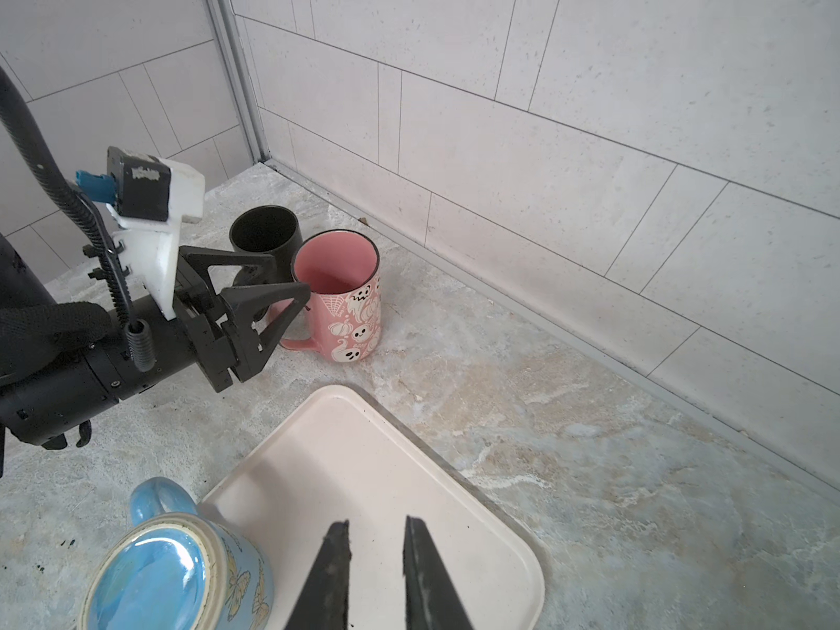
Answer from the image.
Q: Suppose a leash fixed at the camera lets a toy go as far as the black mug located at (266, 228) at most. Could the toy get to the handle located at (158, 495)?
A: yes
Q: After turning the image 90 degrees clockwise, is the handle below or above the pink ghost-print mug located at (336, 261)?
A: above
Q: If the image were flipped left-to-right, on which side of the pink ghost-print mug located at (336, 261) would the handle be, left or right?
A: right
